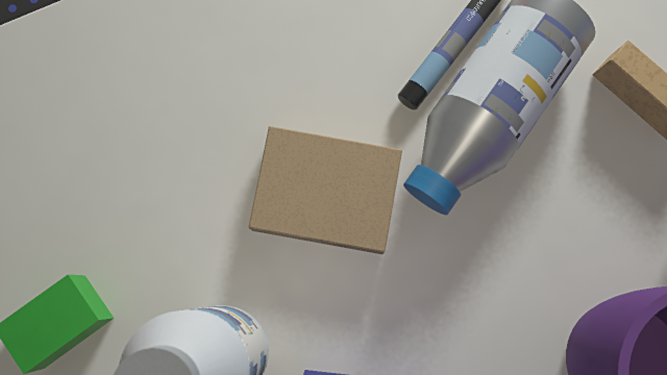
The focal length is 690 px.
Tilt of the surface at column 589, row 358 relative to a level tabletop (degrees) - 87 deg
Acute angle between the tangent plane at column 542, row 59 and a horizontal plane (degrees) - 17 deg
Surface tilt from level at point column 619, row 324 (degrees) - 89 deg
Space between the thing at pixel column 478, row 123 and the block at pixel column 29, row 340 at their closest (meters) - 0.183 m
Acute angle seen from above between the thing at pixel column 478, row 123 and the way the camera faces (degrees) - 34 deg
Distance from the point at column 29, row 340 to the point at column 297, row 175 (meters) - 0.170 m
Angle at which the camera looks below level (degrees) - 81 deg
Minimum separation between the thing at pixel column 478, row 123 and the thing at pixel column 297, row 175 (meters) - 0.004 m
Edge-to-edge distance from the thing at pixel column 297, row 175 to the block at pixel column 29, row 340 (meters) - 0.094 m
